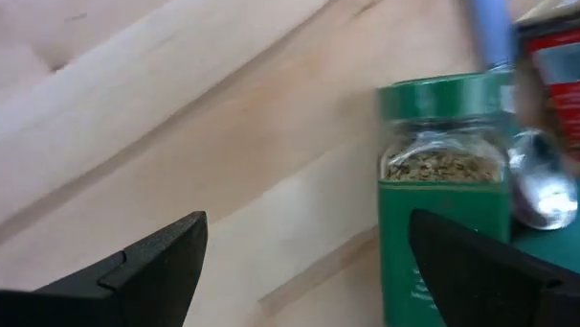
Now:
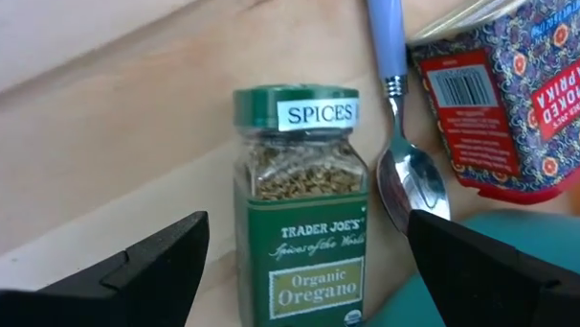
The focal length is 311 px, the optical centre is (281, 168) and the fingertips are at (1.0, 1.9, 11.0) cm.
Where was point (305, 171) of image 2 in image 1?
[444, 157]
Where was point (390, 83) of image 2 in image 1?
[496, 65]
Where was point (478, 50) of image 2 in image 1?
out of view
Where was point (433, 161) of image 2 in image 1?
[549, 140]
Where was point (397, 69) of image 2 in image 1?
[503, 50]
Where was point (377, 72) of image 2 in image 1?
[482, 55]
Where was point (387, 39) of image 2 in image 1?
[492, 24]
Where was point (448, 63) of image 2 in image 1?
[564, 40]
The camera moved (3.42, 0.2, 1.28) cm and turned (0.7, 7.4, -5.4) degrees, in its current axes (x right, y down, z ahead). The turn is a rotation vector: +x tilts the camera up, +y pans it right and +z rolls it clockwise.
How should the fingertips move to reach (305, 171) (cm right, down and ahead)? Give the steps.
Same point in image 1: (444, 157)
Lens distortion: small
Corrected for the turn = (444, 157) rotated by (-0.7, -7.4, 5.4) degrees = (396, 174)
Parallax in x = 396 − 305 = 91 px
Pixels from centre = 396 − 281 = 115 px
Depth = (focal length × move right − pixels from centre × move ahead) / parallax = (311 × 3.42 − 115 × 1.28) / 91 = (1063.62 − 147.2) / 91 = 916.42 / 91 = 10.1 cm
Right of the camera = (x − centre x) × depth / focal length = (305 − 281) × 10.1 / 311 = 0.8 cm
Down from the camera = (y − centre y) × depth / focal length = (171 − 168) × 10.1 / 311 = 0.1 cm
Offset = (right, down, depth) − fingertips = (0.8, 0.1, 10.1) − (1.0, 1.9, 11.0) = (-0.2, -1.8, -0.9) cm
Between the fingers? no
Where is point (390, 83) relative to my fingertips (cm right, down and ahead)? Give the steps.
Same point in image 1: (496, 65)
Lens distortion: small
Corrected for the turn = (496, 65) rotated by (-0.7, -7.4, 5.4) degrees = (448, 94)
Parallax in x = 448 − 390 = 58 px
Pixels from centre = 448 − 281 = 167 px
Depth = (focal length × move right − pixels from centre × move ahead) / parallax = (311 × 3.42 − 167 × 1.28) / 58 = (1063.62 − 213.76) / 58 = 849.86 / 58 = 14.7 cm
Right of the camera = (x − centre x) × depth / focal length = (390 − 281) × 14.7 / 311 = 5.2 cm
Down from the camera = (y − centre y) × depth / focal length = (83 − 168) × 14.7 / 311 = -4.0 cm
Offset = (right, down, depth) − fingertips = (5.2, -4.0, 14.7) − (1.0, 1.9, 11.0) = (4.2, -5.9, 3.7) cm
Between the fingers? no
